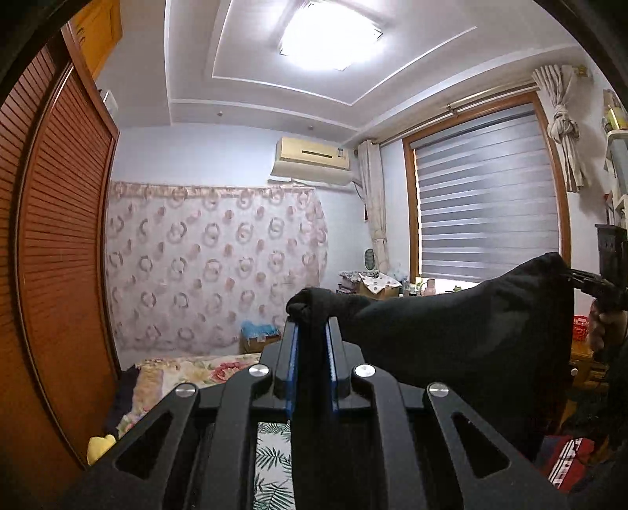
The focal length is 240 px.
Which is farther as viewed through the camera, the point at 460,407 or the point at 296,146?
the point at 296,146

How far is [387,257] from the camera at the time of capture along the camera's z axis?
7.802 feet

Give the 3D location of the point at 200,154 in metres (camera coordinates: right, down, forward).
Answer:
(-1.028, -0.978, 1.903)

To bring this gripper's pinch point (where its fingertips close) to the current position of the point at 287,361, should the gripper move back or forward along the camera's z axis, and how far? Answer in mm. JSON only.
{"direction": "back", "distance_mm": 51}

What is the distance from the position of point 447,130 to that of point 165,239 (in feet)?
8.739

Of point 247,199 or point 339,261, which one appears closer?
point 247,199

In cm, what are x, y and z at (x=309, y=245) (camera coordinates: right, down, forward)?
(-2.3, -14.5, 239.8)

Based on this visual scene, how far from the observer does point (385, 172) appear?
2369 millimetres

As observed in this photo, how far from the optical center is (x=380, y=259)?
2.372 m

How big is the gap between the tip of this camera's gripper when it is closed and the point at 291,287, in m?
2.220

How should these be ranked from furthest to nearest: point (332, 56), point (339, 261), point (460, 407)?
point (339, 261) → point (332, 56) → point (460, 407)

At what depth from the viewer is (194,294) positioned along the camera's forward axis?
75.72 inches

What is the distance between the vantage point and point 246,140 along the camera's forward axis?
6.877 ft

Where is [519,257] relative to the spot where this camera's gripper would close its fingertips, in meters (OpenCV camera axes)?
(1.483, -0.055, 1.125)

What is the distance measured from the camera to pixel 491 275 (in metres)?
1.468

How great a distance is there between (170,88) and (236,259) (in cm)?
162.9

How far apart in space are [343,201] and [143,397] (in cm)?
248.2

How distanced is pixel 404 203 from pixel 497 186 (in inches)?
37.46

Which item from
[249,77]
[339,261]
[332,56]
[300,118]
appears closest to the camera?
[332,56]

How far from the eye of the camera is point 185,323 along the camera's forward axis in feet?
6.160

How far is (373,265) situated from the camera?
8.286 ft

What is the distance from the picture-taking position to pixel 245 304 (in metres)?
2.147

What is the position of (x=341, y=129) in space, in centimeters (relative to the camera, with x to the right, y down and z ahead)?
(31.0, -137.7, 226.5)

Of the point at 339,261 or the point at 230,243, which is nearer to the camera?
the point at 230,243

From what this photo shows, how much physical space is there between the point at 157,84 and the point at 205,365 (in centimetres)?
201.7

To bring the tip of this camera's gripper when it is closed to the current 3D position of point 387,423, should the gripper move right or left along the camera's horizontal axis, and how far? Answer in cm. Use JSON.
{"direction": "right", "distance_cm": 1.9}

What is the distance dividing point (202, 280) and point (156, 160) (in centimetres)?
119.4
